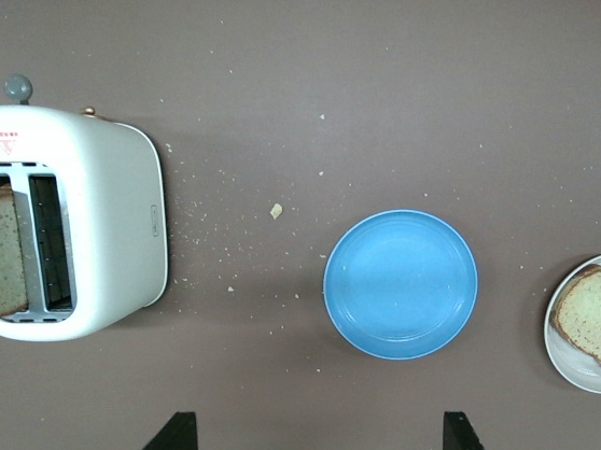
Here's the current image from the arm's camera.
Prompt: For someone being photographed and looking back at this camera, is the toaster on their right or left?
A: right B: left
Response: A

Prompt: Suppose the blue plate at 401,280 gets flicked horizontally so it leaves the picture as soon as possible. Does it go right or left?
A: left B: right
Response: B

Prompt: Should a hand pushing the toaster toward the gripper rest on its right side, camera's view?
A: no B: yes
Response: A

